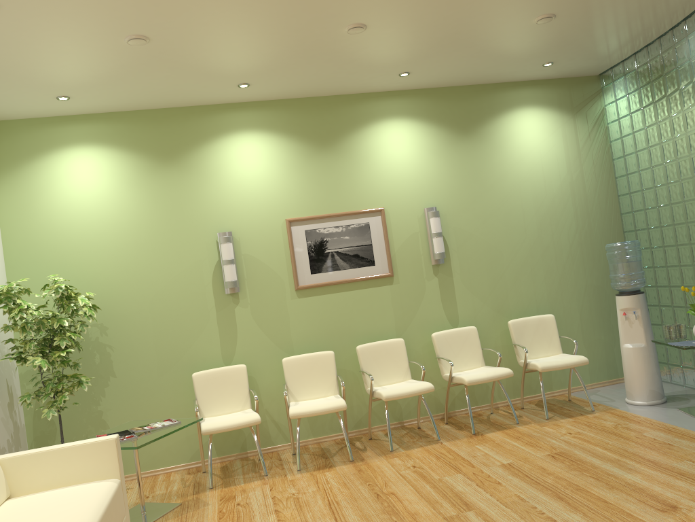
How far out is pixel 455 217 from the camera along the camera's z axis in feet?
20.3

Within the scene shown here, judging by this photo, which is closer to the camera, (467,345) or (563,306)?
(467,345)

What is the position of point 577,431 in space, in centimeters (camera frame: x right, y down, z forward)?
(192, 142, 504)

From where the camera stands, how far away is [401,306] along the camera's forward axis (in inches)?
238

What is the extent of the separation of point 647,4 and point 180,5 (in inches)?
141

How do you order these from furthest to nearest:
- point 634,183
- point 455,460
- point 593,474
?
1. point 634,183
2. point 455,460
3. point 593,474

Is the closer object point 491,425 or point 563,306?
point 491,425

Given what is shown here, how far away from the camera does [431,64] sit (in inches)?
216

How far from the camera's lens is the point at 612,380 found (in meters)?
6.46

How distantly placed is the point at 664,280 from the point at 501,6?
3334 millimetres

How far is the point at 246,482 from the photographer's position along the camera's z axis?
16.1ft

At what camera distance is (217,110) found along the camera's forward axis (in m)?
5.76

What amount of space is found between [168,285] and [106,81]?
72.9 inches

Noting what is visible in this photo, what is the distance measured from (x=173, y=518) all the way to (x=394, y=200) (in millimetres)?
3477

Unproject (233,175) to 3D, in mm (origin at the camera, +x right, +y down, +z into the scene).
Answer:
(-1088, -822, 5763)

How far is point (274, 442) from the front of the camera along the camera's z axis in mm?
5712

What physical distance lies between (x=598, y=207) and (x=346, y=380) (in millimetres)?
3312

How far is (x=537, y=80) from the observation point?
21.2ft

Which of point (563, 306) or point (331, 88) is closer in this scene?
point (331, 88)

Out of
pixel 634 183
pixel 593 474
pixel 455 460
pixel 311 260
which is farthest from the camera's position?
pixel 634 183

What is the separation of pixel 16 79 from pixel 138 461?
299cm

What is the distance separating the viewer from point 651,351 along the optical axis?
5.51 meters

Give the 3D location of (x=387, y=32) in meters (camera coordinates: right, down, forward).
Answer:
(0.31, -1.75, 4.60)
